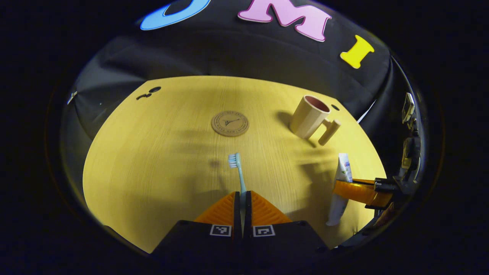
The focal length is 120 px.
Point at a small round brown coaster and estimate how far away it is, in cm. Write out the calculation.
Position in the image: (230, 123)
Edges: (211, 123), (248, 123)
Size in the image = 248 − 211 = 37 px
Physical size ≈ 9.0 cm
Distance from the camera = focal length × physical size ÷ size in the image = 120 × 9.0 ÷ 37 = 29.2 cm
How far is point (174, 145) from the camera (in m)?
0.227
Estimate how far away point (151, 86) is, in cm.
38.0
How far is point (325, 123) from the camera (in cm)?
23.6
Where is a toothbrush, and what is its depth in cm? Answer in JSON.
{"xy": [235, 159], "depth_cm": 16.7}
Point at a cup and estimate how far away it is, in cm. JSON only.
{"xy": [311, 113], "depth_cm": 23.8}
